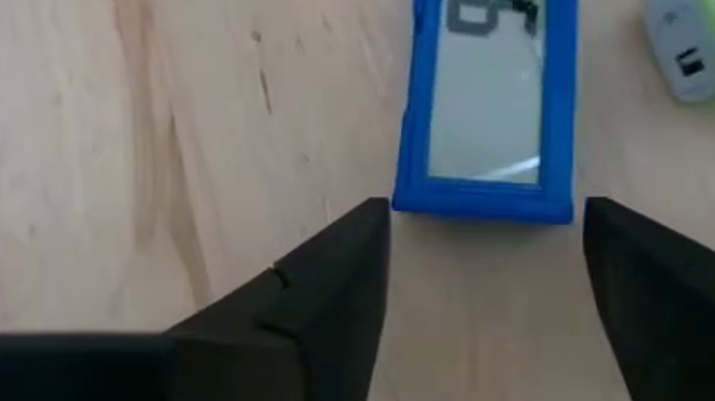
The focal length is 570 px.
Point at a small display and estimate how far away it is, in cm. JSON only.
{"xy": [485, 126], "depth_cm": 11.6}
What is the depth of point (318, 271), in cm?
7.3
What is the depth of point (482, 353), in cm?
11.7
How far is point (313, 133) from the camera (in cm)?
12.9
